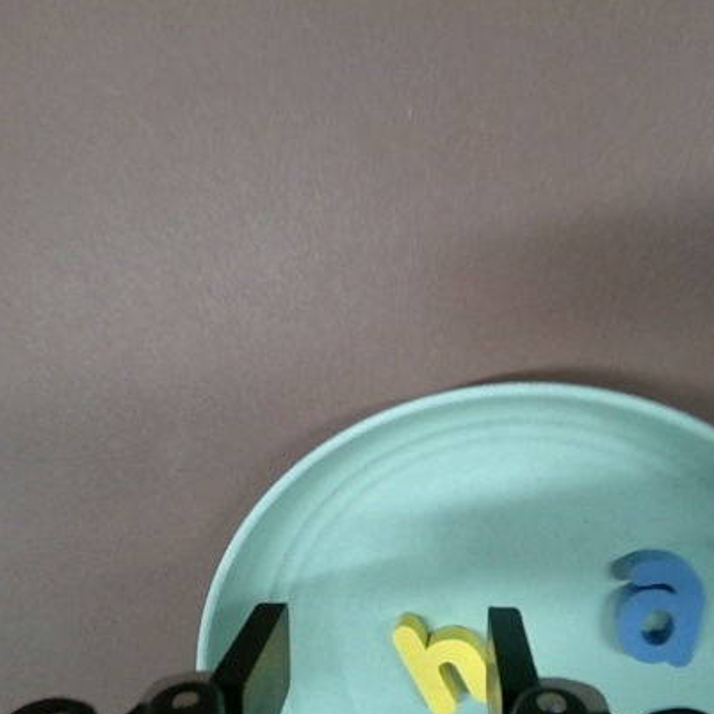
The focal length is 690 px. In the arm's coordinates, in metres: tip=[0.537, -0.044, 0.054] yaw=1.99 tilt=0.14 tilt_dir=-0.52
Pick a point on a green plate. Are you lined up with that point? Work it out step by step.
Green plate: at (462, 503)
Going straight down, the gripper lands at: (417, 569)
Offset right in the image: about 0.014 m
Offset up in the image: about 0.022 m
Image right, in the arm's axes = (cos(yaw), sin(yaw)) = (cos(1.99), sin(1.99)) = (-0.407, 0.913)
Image up, in the arm's axes = (-sin(yaw), cos(yaw)) = (-0.913, -0.407)
Move = offset right * image right + offset up * image up = 0.014 * (-0.407, 0.913) + 0.022 * (-0.913, -0.407) = (-0.026, 0.004) m
Goal = tip + move = (0.537, -0.044) + (-0.026, 0.004) = (0.511, -0.040) m
Distance to move = sqrt((-0.026)^2 + 0.004^2) = 0.026 m
Lined up (within 0.02 m)? 0.026 >= 0.02, so no
